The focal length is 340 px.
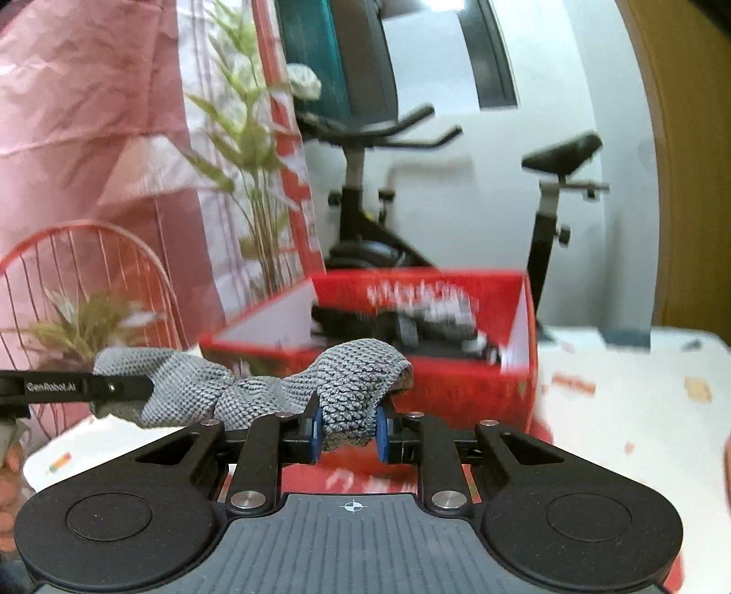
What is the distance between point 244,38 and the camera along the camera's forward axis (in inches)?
24.72

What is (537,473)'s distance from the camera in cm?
6.4

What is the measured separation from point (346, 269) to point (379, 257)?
0.12 meters

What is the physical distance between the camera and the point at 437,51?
39.68 inches

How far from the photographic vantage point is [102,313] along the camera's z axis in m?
0.45

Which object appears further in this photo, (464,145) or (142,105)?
(464,145)

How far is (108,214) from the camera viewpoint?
0.44 metres

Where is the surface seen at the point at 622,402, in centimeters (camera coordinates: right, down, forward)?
(30.3, 9.5, 28.0)

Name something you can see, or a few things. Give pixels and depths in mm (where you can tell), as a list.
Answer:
- tall plant [246,151]: 706 mm
- cloth [256,392]: 156 mm
- red wire chair [92,255]
- box [457,384]: 203 mm
- exercise bike [352,207]: 1001 mm

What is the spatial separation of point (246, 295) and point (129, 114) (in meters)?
0.48

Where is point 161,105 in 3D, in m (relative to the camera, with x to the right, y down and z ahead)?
(-0.366, -0.411, 0.488)

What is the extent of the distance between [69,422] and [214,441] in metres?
0.53

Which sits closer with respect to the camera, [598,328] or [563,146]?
[563,146]

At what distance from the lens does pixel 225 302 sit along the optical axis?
707mm

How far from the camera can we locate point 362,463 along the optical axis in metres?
0.27

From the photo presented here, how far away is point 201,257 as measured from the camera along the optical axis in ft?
2.09

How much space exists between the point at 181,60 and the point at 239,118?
0.21 metres

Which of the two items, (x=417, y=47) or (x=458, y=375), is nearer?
(x=458, y=375)
